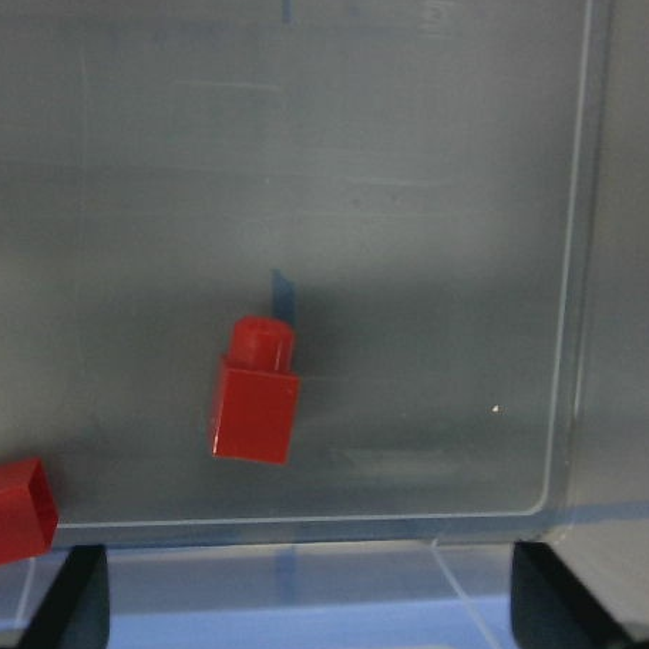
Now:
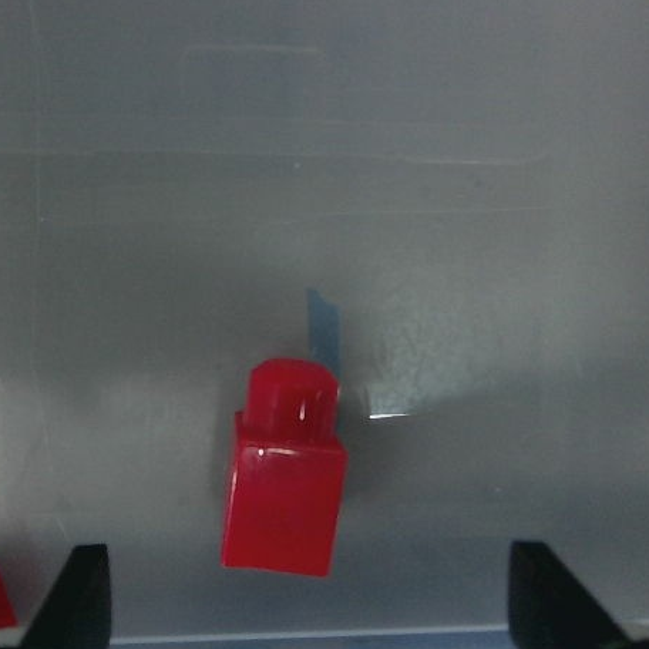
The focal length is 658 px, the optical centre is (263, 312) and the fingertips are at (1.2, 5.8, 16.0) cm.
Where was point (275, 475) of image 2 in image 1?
[250, 392]
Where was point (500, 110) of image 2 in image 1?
[409, 147]
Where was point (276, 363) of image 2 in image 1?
[252, 318]
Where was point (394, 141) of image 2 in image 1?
[336, 165]
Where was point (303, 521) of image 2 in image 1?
[269, 424]
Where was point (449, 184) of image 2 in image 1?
[373, 198]
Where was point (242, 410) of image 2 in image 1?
[226, 351]
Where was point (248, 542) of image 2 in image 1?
[231, 437]
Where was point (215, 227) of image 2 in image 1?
[207, 223]
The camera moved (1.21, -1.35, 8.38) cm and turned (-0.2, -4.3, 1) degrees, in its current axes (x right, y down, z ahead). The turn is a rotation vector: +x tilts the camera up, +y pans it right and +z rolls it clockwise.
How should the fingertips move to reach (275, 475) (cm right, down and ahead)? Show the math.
Match in image 1: (250, 392)
Lens distortion: small
Corrected for the turn = (250, 392) rotated by (0.2, 4.3, -1) degrees = (301, 390)
Parallax in y = 390 - 475 = -85 px
Pixels from centre = 390 - 312 = 78 px
Depth = (focal length * move down - pixels from centre * move ahead) / parallax = (658 * (-1.35) - 78 * 8.38) / (-85) = (-888.3 - 653.64) / (-85) = -1541.94 / (-85) = 18.1 cm
Right of the camera = (x - centre x) * depth / focal length = (275 - 263) * 18.1 / 658 = 0.3 cm
Down from the camera = (y - centre y) * depth / focal length = (475 - 312) * 18.1 / 658 = 4.5 cm
From the fingertips = (right, down, depth) - fingertips = (0.3, 4.5, 18.1) - (1.2, 5.8, 16.0) = (-0.9, -1.3, 2.1) cm
Between the fingers? no
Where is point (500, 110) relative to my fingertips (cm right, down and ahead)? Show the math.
Match in image 1: (409, 147)
Lens distortion: small
Corrected for the turn = (409, 147) rotated by (0.2, 4.3, -1) degrees = (459, 138)
Parallax in x = 459 - 500 = -41 px
Pixels from centre = 459 - 263 = 196 px
Depth = (focal length * move right - pixels from centre * move ahead) / parallax = (658 * 1.21 - 196 * 8.38) / (-41) = (796.18 - 1642.48) / (-41) = -846.3 / (-41) = 20.6 cm
Right of the camera = (x - centre x) * depth / focal length = (500 - 263) * 20.6 / 658 = 7.4 cm
Down from the camera = (y - centre y) * depth / focal length = (110 - 312) * 20.6 / 658 = -6.3 cm
From the fingertips = (right, down, depth) - fingertips = (7.4, -6.3, 20.6) - (1.2, 5.8, 16.0) = (6.2, -12.1, 4.6) cm
Between the fingers? no
